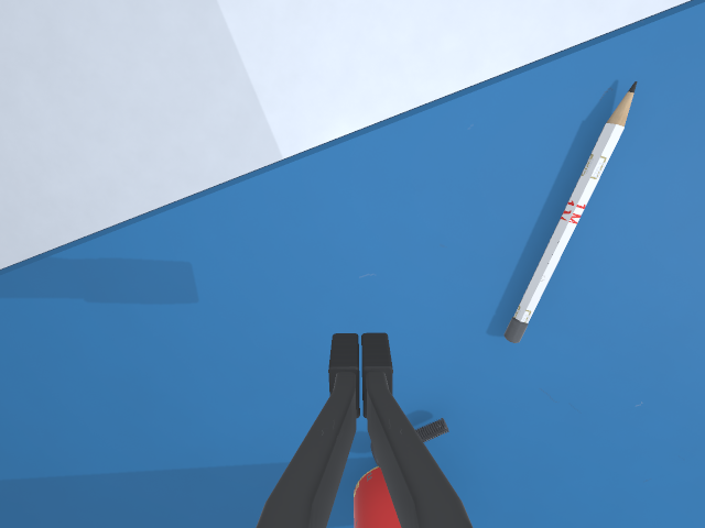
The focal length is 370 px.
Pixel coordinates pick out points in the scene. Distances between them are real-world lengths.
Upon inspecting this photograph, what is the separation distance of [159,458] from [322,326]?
0.12 metres

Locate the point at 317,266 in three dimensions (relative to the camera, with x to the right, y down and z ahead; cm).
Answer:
(-1.6, 0.1, 17.4)

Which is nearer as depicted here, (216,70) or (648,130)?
(648,130)

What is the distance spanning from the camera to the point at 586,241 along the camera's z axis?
0.568 ft

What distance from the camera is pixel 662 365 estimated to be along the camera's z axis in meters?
0.20

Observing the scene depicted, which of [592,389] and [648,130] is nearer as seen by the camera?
[648,130]

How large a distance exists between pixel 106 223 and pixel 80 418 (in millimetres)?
861

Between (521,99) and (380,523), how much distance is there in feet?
0.67

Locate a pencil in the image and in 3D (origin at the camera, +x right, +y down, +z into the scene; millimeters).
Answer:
(570, 217), at (94, -20, 162)

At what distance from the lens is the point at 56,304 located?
0.18m

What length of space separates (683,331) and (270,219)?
0.21 meters

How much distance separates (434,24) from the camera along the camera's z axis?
2.570 ft

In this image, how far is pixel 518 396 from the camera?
7.97 inches

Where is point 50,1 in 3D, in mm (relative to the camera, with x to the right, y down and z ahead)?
(-609, -530, 751)

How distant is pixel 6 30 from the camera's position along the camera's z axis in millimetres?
765

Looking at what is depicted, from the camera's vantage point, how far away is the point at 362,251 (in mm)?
172

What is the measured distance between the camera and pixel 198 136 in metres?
0.85

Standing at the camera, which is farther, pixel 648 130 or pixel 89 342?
pixel 89 342
